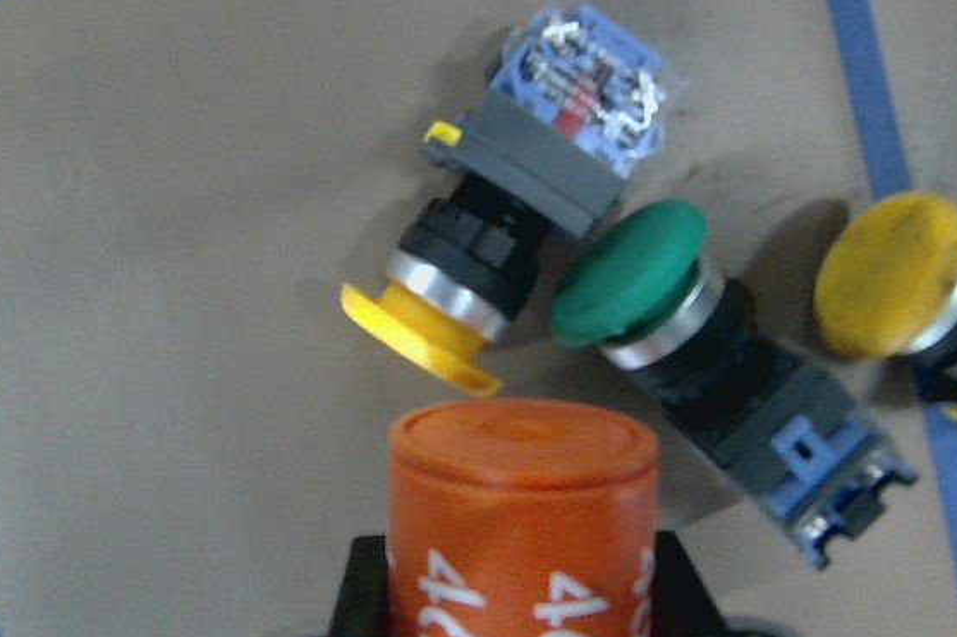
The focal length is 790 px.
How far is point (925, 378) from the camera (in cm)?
19.3
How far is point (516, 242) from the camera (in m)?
0.156
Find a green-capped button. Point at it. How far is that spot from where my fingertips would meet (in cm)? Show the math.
Where the fingertips would meet: pixel (521, 573), depth ≈ 16.0 cm
Green-capped button: pixel (629, 280), depth ≈ 15.0 cm
Forward = object depth - fingertip depth = 15.0 - 16.0 = -1.0 cm
Right of the fingertips ≈ 2.0 cm
Down from the fingertips ≈ -5.9 cm
Total distance = sqrt(forward^2 + right^2 + down^2) = sqrt((-1.0)^2 + 2.0^2 + (-5.9)^2) = 6.3 cm
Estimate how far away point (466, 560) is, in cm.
12.4
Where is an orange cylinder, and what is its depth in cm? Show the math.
Pixel: (526, 498)
Edges: (389, 547), (652, 547)
Size in the image = 652 - 389 = 263 px
True size ≈ 4.4 cm
Distance from the camera = focal length * true size / size in the image = 790 * 4.4 / 263 = 13.2 cm
